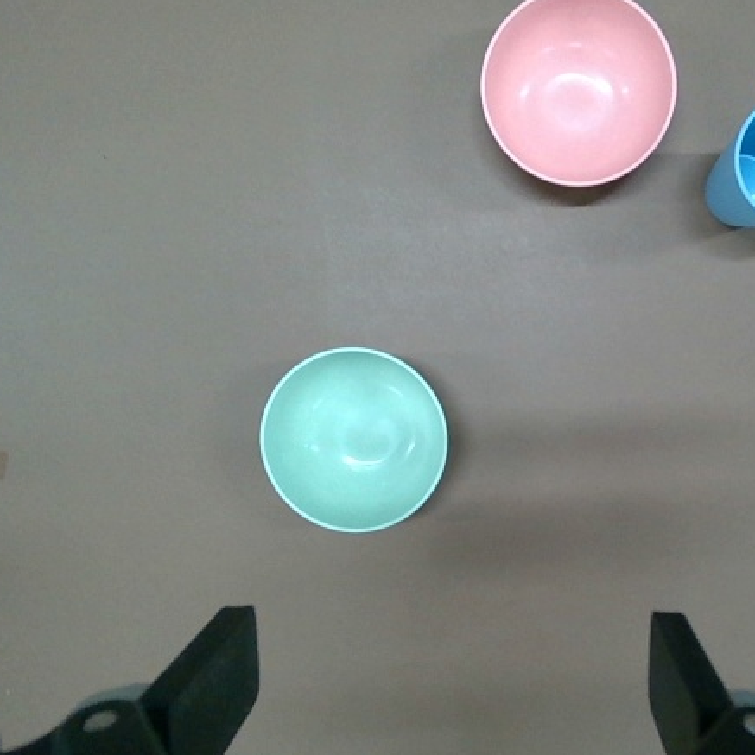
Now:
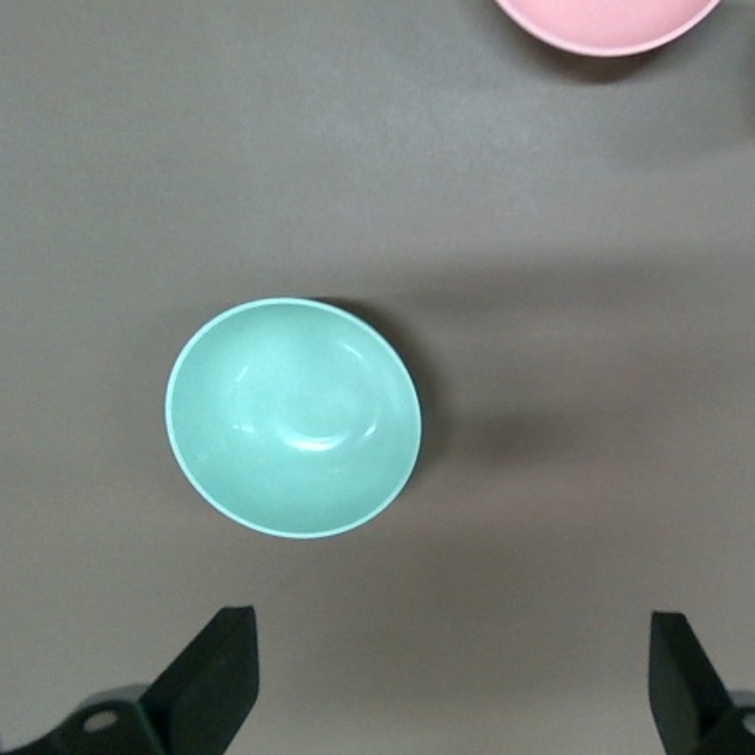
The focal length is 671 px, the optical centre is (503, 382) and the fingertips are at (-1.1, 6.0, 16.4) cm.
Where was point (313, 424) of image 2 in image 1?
[365, 447]
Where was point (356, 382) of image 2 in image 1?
[399, 417]
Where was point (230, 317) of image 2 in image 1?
[312, 361]
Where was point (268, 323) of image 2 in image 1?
[339, 368]
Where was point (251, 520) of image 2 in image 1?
[316, 518]
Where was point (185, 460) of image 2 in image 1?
[272, 470]
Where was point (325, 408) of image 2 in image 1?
[375, 435]
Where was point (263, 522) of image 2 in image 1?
[325, 519]
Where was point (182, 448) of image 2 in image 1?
[270, 460]
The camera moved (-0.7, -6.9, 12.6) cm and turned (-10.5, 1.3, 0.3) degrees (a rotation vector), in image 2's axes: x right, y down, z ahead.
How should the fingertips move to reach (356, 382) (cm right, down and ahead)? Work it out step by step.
In image 1: (399, 417)
Lens distortion: small
With the camera's turn undone = (399, 417) rotated by (10.5, -1.3, -0.3) degrees = (382, 294)
Shift in y = 294 − 382 = -88 px
Pixels from centre = 294 − 382 = -88 px
Depth = (focal length × move down − pixels from centre × move ahead) ÷ shift = (671 × (-6.9) − (-88) × 12.6) ÷ (-88) = (-4629.9 − (-1108.8)) ÷ (-88) = -3521.1 ÷ (-88) = 40.0 cm
Right of the camera = (x − centre x) × depth ÷ focal length = (356 − 503) × 40.0 ÷ 671 = -8.8 cm
Down from the camera = (y − centre y) × depth ÷ focal length = (382 − 382) × 40.0 ÷ 671 = 0.0 cm
Offset = (right, down, depth) − fingertips = (-8.8, 0.0, 40.0) − (-1.1, 6.0, 16.4) = (-7.7, -6.0, 23.6) cm
Between the fingers? no
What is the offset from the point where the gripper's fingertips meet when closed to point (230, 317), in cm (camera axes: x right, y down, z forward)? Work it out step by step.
In image 1: (312, 361)
Lens distortion: small
With the camera's turn undone = (312, 361) rotated by (10.5, -1.3, -0.3) degrees = (290, 236)
Shift in y = 236 − 317 = -81 px
Pixels from centre = 236 − 382 = -146 px
Depth = (focal length × move down − pixels from centre × move ahead) ÷ shift = (671 × (-6.9) − (-146) × 12.6) ÷ (-81) = (-4629.9 − (-1839.6)) ÷ (-81) = -2790.3 ÷ (-81) = 34.4 cm
Right of the camera = (x − centre x) × depth ÷ focal length = (230 − 503) × 34.4 ÷ 671 = -14.0 cm
Down from the camera = (y − centre y) × depth ÷ focal length = (317 − 382) × 34.4 ÷ 671 = -3.3 cm
Offset = (right, down, depth) − fingertips = (-14.0, -3.3, 34.4) − (-1.1, 6.0, 16.4) = (-12.9, -9.3, 18.0) cm
Between the fingers? no
